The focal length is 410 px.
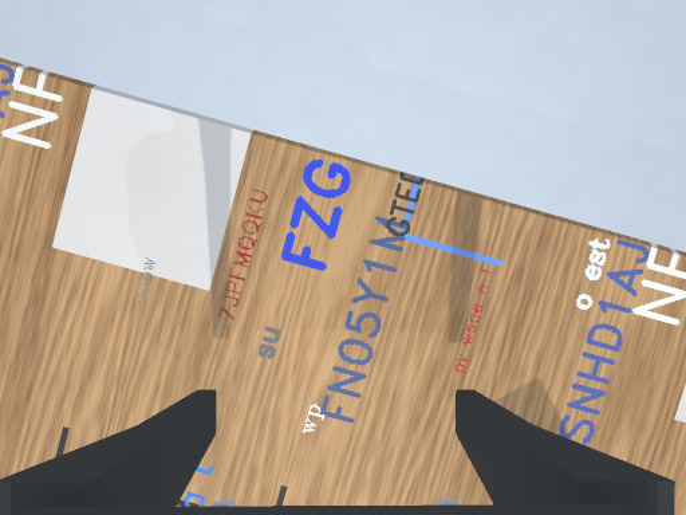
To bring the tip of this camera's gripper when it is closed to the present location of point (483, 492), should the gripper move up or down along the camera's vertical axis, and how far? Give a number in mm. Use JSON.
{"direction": "down", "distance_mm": 38}

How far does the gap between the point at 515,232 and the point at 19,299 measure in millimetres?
185

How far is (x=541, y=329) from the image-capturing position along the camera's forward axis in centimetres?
15.2

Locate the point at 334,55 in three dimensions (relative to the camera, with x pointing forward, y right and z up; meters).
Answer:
(0.757, -0.016, 0.375)

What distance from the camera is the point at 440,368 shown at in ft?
0.501

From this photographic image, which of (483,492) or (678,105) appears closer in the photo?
(483,492)

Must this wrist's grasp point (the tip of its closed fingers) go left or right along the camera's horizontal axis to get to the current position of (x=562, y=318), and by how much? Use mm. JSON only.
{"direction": "right", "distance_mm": 84}

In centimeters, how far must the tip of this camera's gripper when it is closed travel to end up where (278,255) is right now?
5.8

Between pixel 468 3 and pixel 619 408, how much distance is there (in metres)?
0.809

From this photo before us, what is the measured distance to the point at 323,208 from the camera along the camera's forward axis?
150 mm

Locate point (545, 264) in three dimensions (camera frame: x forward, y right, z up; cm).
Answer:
(15.1, 7.5, -0.3)

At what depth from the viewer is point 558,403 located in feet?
0.503

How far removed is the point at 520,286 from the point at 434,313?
3.3cm

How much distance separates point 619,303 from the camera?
15.2cm

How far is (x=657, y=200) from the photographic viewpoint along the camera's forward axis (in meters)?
0.771

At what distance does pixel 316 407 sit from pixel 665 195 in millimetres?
893

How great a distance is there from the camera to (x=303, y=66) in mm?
758

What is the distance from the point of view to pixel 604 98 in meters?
0.763

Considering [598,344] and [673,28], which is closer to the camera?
[598,344]

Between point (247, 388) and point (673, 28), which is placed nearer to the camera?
point (247, 388)

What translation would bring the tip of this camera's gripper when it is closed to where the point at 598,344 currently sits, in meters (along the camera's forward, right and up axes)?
(0.015, 0.098, 0.019)

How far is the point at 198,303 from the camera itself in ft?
0.496

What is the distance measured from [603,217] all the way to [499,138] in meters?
0.250

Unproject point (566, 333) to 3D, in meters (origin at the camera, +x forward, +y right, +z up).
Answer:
(0.152, 0.084, -0.028)

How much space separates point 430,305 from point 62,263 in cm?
13.7
